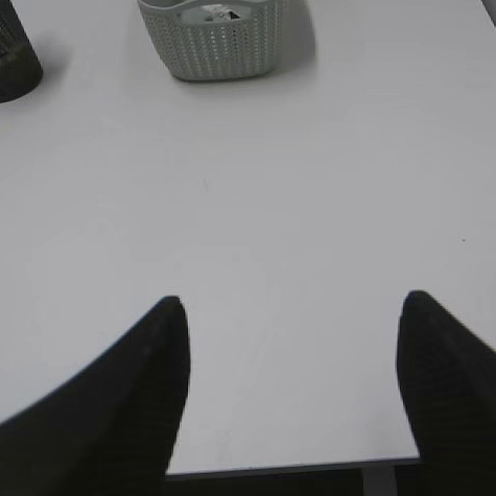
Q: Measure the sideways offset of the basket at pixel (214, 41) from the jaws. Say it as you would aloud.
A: left three inches
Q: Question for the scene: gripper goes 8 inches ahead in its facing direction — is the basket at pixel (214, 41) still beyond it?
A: yes
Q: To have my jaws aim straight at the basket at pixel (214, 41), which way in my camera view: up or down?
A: up
